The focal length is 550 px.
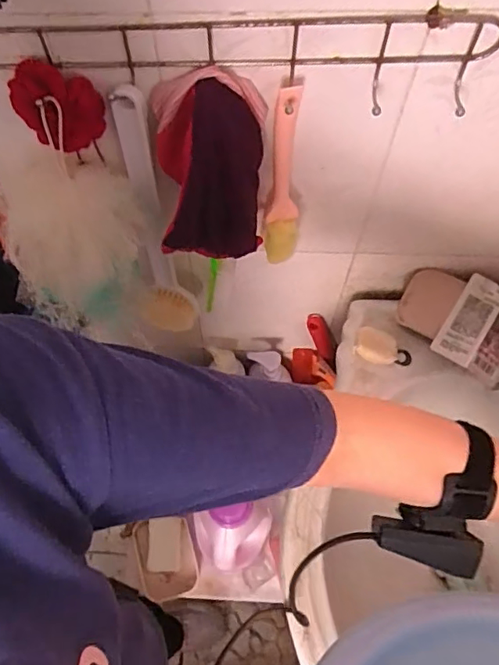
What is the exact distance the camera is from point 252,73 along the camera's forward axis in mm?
416

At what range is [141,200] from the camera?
509 millimetres

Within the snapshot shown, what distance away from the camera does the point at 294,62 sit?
1.324ft

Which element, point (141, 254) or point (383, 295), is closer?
point (141, 254)

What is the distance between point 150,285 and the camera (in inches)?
25.03

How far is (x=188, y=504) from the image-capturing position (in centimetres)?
30.4

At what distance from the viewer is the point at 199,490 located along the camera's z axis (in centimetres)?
28.9

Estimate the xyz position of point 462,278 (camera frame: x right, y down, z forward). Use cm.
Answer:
(24.3, -6.2, 64.6)

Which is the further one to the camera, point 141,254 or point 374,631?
point 141,254

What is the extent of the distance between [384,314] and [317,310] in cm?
10.4

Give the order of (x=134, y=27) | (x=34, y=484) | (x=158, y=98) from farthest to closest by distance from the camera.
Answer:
(x=158, y=98)
(x=134, y=27)
(x=34, y=484)

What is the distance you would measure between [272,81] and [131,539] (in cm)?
76.7

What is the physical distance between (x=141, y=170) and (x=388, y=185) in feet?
0.763

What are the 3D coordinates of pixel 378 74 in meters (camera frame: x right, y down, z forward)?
(0.095, -0.192, 0.413)

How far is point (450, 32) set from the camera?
0.381 metres

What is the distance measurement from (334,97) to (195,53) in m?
0.112

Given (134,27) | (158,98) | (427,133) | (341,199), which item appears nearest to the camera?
(134,27)

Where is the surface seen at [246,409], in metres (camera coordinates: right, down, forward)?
(-0.002, 0.041, 0.294)

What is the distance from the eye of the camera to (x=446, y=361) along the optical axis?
0.653 meters

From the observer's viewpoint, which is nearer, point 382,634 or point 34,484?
point 34,484

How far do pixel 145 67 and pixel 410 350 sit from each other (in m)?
0.431

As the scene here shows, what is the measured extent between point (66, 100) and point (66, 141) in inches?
1.67

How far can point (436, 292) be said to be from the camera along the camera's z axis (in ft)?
2.086
